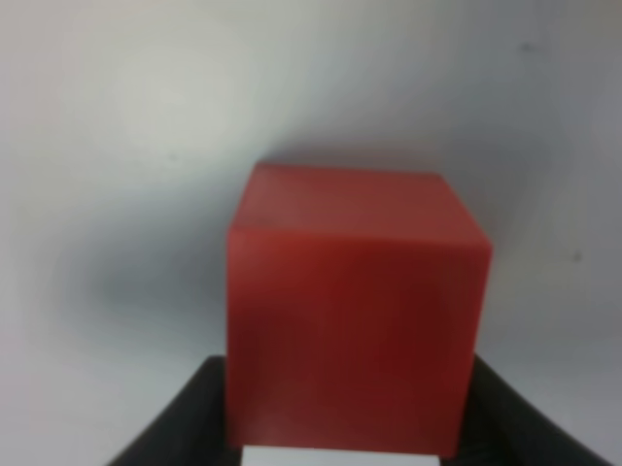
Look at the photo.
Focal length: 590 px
| the spot at (578,306) / the red cube seen at (356,300) distance (cm) | 6.5 |
| farthest of the red cube seen at (356,300) and the spot at (80,38) | spot at (80,38) |
| the spot at (129,303) camera depth (cm) | 13.3 |
| which nearer the spot at (578,306) or the spot at (271,416) | spot at (271,416) |
| real distance the spot at (271,416) to the spot at (426,392) (cm) | 2.6 |
| measured depth of the spot at (133,334) (cm) | 13.6 |
